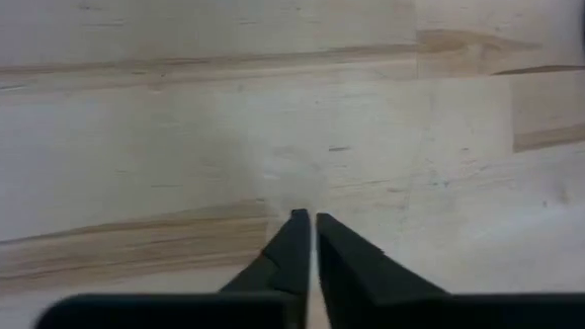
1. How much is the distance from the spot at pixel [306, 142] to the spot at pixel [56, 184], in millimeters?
Around 95 mm
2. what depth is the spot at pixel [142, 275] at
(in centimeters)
Around 12.3 cm
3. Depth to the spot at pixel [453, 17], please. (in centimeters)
Around 16.4 cm
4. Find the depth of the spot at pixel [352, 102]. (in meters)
Around 0.149 m
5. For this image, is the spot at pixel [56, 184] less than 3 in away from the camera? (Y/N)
N
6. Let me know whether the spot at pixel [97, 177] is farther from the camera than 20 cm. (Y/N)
N
